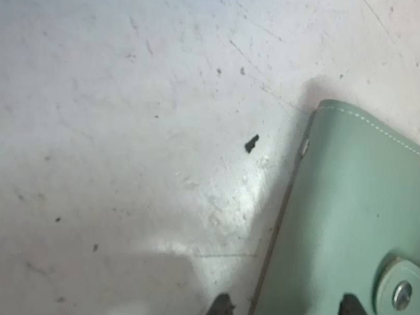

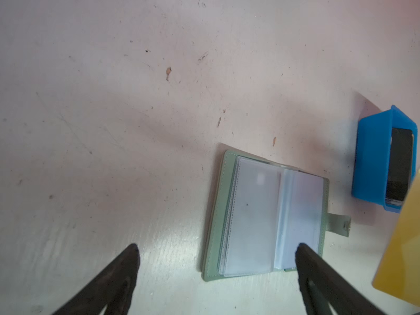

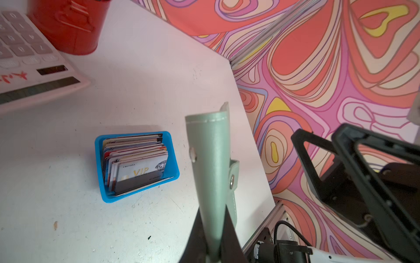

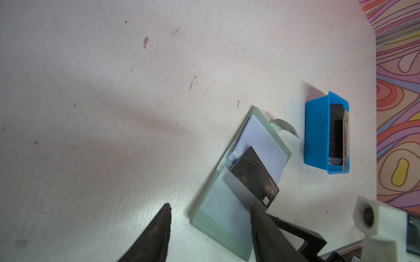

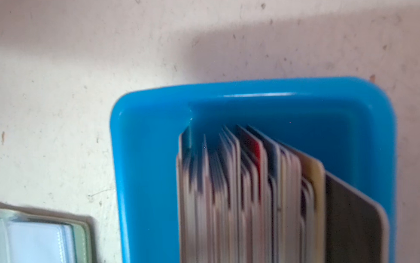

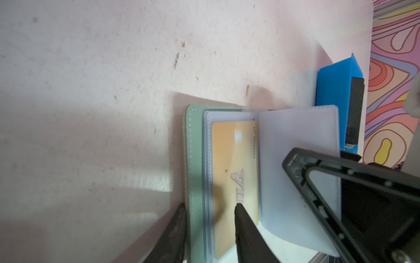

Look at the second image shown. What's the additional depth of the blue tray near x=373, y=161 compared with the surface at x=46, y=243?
11.6 centimeters
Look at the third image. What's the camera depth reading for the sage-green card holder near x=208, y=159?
5.8 centimeters
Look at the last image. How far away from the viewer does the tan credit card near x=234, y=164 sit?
10.7 centimeters
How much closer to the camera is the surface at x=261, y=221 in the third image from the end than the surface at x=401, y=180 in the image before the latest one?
2.5 centimeters
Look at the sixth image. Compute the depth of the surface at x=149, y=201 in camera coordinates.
8.5 centimeters
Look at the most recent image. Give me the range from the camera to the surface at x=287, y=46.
16.9 centimeters
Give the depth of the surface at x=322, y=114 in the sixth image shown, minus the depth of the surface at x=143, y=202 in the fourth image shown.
-3.7 centimeters
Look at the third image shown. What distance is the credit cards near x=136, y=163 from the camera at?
24.4 centimeters
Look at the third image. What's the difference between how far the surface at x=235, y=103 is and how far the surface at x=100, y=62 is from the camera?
38.6 centimeters
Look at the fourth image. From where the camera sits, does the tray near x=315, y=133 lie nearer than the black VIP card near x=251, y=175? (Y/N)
N
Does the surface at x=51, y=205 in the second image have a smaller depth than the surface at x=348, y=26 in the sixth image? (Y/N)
Y
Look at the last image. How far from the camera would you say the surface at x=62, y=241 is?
6.4 centimeters
